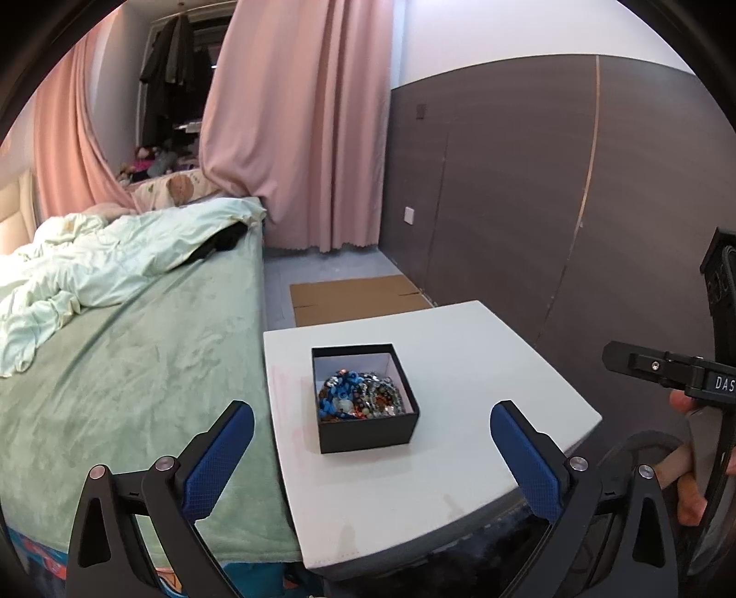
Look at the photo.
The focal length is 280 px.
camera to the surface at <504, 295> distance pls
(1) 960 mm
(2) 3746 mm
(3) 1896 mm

1

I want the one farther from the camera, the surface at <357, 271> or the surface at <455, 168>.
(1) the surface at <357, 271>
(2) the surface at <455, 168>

1

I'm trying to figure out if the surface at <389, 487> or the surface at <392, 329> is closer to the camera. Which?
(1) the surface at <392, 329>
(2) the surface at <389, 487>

2

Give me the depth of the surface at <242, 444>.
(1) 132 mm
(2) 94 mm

2

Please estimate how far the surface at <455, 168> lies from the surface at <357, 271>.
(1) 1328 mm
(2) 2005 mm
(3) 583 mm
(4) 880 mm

4

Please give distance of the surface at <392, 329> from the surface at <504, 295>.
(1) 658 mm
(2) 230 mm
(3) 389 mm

1

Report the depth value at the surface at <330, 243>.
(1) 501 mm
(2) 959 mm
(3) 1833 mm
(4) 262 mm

3

